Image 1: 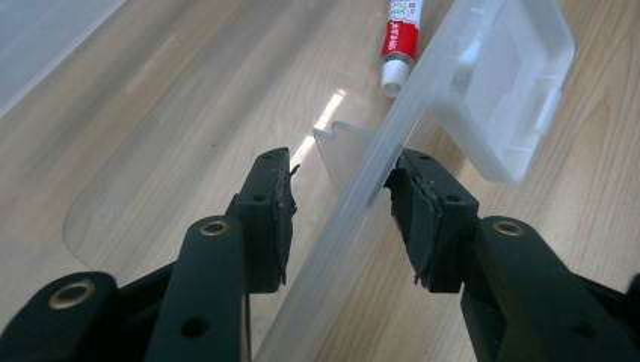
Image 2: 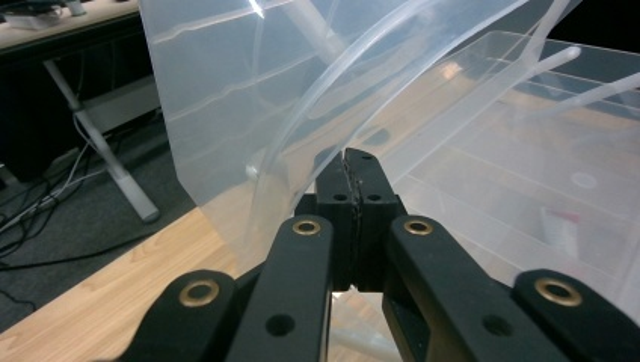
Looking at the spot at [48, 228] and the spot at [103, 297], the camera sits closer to the spot at [103, 297].
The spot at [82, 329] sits 30.6 centimetres from the camera.
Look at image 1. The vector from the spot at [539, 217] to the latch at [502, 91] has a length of 7.7 centimetres.
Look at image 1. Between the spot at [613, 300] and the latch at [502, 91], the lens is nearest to the spot at [613, 300].
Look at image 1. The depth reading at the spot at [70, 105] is 23.6 centimetres.
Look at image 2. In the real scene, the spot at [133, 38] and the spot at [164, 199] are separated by 84.2 centimetres, point to point.
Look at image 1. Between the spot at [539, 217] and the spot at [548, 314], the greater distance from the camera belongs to the spot at [539, 217].
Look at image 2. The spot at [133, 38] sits 160.5 centimetres from the camera.
